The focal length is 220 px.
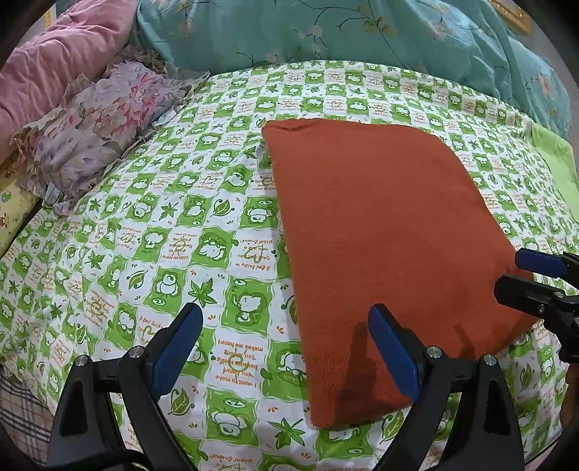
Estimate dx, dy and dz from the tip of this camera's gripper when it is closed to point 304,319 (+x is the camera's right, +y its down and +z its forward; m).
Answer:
(0.012, 0.013, 0.007)

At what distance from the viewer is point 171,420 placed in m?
0.12

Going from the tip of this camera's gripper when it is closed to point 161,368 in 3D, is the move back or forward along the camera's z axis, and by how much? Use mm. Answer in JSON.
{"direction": "back", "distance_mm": 68}

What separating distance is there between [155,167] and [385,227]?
32.8 cm

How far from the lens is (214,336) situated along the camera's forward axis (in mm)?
158

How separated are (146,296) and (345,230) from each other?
0.611 feet

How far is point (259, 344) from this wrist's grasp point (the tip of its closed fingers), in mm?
50

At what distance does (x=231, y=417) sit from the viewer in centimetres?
11.8

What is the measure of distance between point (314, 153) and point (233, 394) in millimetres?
228

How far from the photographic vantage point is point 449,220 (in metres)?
0.16

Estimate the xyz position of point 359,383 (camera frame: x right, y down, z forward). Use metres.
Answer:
(0.045, 0.085, 0.112)

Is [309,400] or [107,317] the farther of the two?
[107,317]

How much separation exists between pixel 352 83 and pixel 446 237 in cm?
36.2

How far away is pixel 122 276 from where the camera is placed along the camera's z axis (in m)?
0.19

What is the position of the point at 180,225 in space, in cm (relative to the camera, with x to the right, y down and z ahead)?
(-11.4, -2.0, 22.4)

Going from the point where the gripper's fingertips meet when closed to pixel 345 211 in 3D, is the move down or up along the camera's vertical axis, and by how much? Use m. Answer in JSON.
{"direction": "up", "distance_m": 0.060}

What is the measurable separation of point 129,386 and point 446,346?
0.17 meters

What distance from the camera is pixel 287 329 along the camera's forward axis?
160 millimetres

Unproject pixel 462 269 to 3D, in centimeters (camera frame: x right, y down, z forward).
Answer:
(14.3, 2.0, 13.8)

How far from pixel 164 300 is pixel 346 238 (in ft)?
0.54

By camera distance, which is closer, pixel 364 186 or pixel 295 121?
pixel 364 186

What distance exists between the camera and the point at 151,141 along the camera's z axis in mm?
344

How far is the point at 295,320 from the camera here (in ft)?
0.54

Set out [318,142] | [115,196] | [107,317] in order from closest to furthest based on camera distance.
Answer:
1. [107,317]
2. [318,142]
3. [115,196]

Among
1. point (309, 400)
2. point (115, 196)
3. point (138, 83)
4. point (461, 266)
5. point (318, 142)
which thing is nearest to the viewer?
point (309, 400)

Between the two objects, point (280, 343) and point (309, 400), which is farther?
point (280, 343)

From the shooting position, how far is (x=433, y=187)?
182mm
